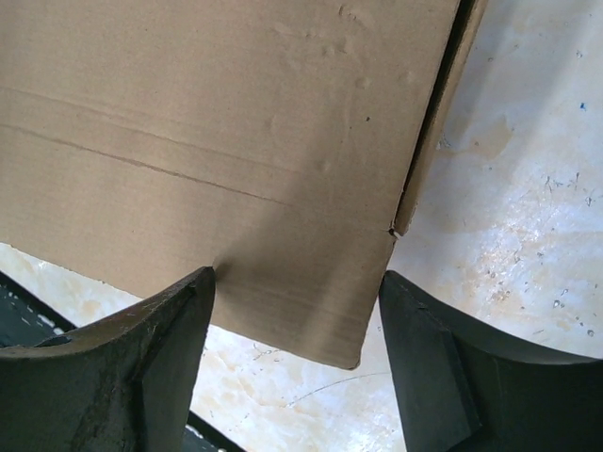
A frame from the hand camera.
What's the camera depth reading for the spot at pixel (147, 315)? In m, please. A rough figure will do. 0.09m
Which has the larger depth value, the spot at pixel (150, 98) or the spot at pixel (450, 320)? the spot at pixel (150, 98)
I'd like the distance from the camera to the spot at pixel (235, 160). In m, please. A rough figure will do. 0.15m
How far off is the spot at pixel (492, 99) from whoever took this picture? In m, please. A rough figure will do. 0.17m
